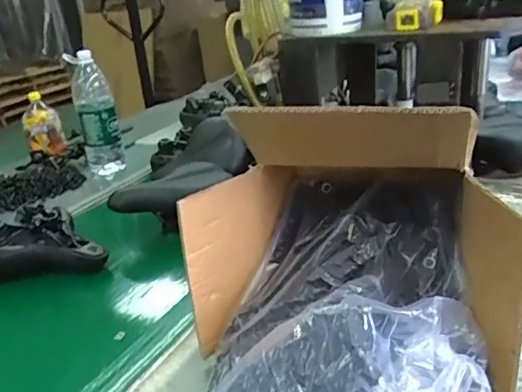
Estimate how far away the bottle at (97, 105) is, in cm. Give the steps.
Edge pixels: (80, 49), (111, 176)
Real size ~ 34.5 cm
Size in the image = sqrt((111 - 80)**2 + (176 - 49)**2) = 131 px
Focal length ~ 510 px
Depth = focal length * real size / size in the image = 510 * 34.5 / 131 = 134.3 cm
